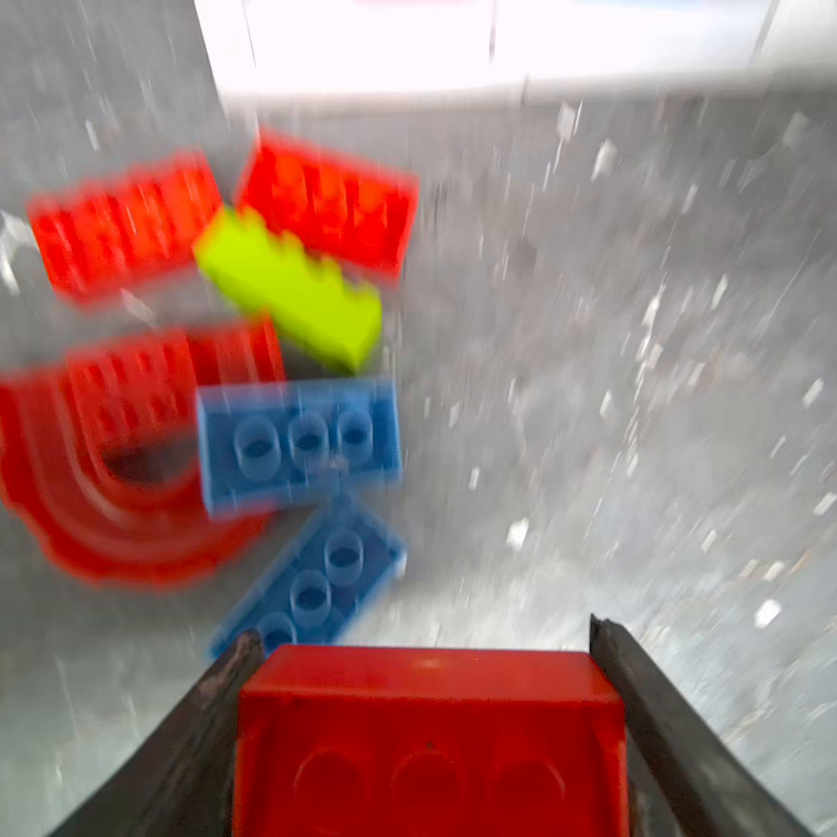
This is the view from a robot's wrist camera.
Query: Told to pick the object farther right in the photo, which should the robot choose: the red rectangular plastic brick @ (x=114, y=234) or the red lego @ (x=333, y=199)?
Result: the red lego
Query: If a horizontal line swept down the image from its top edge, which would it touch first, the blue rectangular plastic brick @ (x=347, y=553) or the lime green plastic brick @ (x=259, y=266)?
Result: the lime green plastic brick
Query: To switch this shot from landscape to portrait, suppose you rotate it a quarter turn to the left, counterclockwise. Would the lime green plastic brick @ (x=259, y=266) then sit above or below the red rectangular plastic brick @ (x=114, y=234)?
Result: above
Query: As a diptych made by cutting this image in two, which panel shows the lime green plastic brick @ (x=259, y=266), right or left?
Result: left
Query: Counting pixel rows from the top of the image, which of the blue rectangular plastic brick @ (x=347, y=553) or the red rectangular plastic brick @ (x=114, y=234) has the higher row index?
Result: the blue rectangular plastic brick
